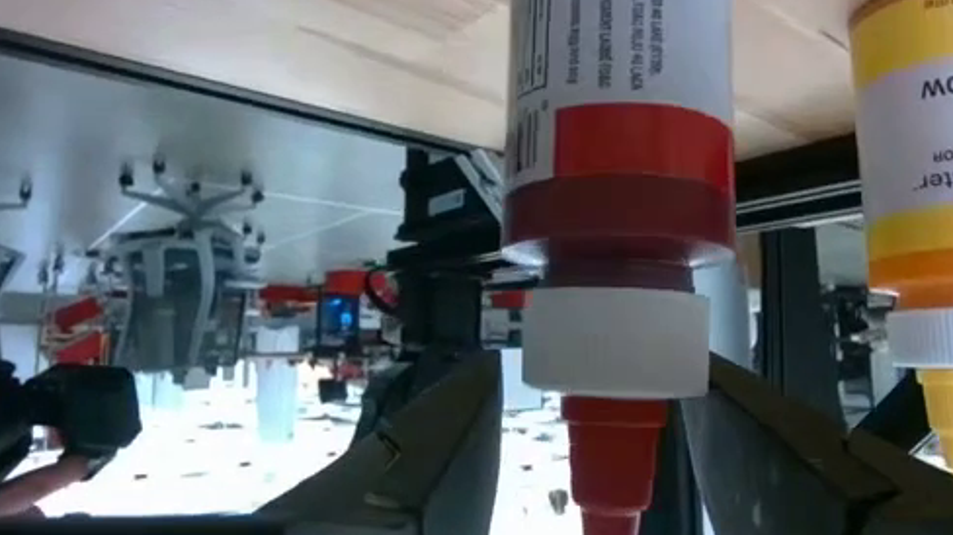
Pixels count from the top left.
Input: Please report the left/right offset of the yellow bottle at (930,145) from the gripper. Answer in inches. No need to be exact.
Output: right by 3 inches
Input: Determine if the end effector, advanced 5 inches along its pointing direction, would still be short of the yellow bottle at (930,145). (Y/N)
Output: N
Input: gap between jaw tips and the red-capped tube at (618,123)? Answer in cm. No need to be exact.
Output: 4 centimetres
